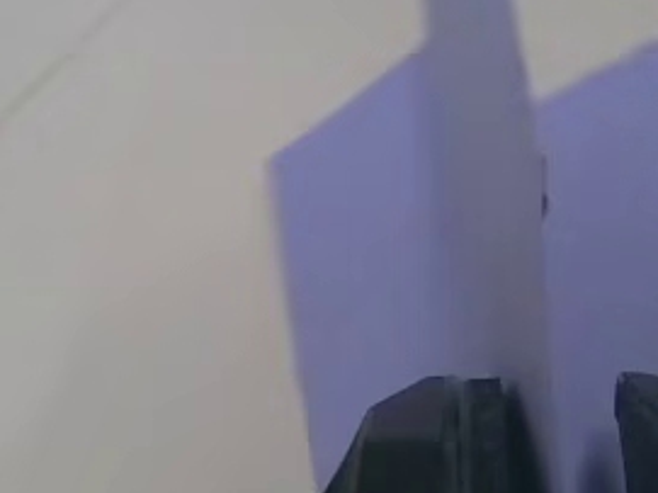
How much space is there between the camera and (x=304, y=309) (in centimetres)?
14.7

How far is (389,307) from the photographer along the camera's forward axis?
13.2cm

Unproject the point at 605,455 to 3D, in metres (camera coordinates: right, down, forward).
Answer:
(0.029, 0.022, 0.097)

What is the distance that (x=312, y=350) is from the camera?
0.464 feet

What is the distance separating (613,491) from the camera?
0.09 metres

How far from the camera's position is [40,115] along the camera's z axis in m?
0.24

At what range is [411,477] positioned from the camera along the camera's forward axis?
71mm

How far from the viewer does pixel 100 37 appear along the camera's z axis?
25.4cm

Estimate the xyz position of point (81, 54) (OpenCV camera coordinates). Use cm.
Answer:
(-6.0, -4.7, 25.2)

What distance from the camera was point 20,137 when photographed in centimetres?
23.5

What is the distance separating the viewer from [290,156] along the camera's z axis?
0.17m
